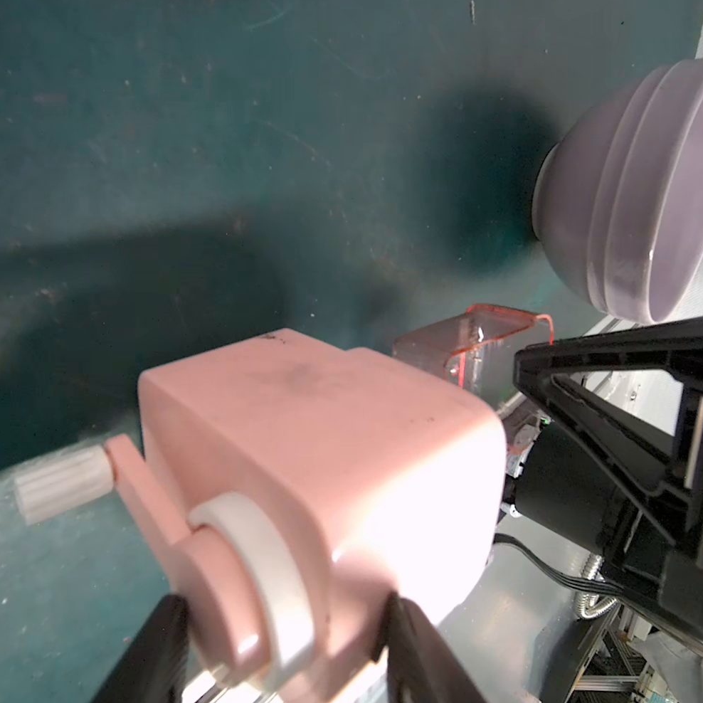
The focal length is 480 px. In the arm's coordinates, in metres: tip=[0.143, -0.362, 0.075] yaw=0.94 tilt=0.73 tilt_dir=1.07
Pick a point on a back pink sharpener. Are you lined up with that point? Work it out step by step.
Back pink sharpener: pixel (311, 494)
Spot straight below the gripper: (287, 629)
Error right in the picture ≈ 0.002 m
Error up in the picture ≈ 0.031 m
Picture right, in the arm's axes = (cos(yaw), sin(yaw)) = (cos(0.94), sin(0.94)) = (0.590, 0.808)
Picture up, in the arm's axes = (-sin(yaw), cos(yaw)) = (-0.808, 0.590)
Move = error right * picture right + error up * picture up = 0.002 * (0.590, 0.808) + 0.031 * (-0.808, 0.590) = (-0.024, 0.020) m
New position = tip + move = (0.143, -0.362) + (-0.024, 0.020) = (0.119, -0.342) m
Length of the move = sqrt((-0.024)^2 + 0.020^2) = 0.031 m
Lined up (within 0.02 m)? 0.031 >= 0.02, so no
